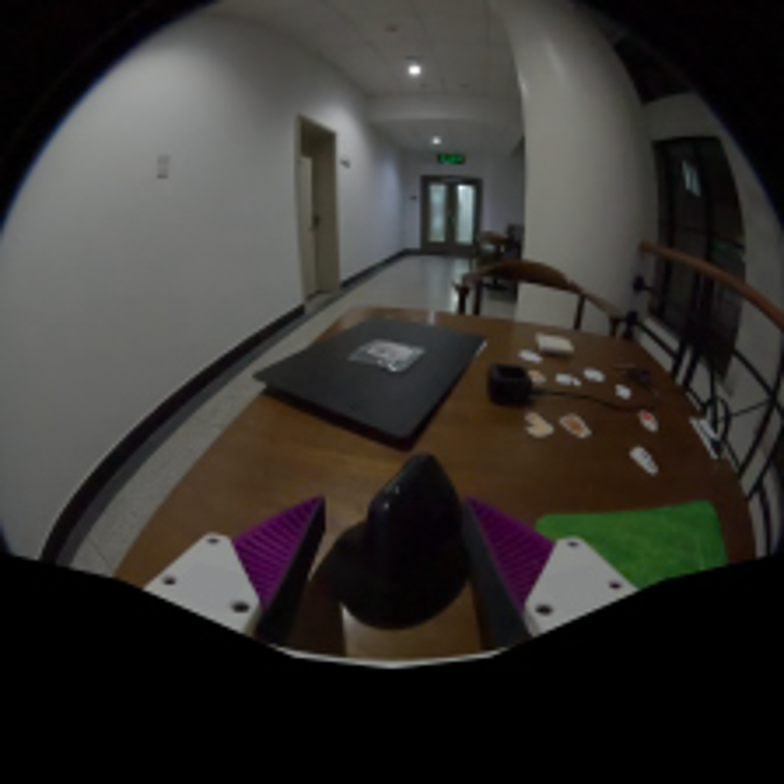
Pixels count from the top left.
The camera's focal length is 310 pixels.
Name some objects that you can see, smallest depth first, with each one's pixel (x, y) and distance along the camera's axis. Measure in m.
1. small sticker: [638, 456]; 0.257 m
2. small sticker: [572, 425]; 0.312 m
3. small sticker: [537, 425]; 0.316 m
4. black laptop: [383, 379]; 0.375 m
5. clear plastic packet: [383, 355]; 0.428 m
6. white box: [547, 344]; 0.471 m
7. wooden chair: [519, 271]; 1.113 m

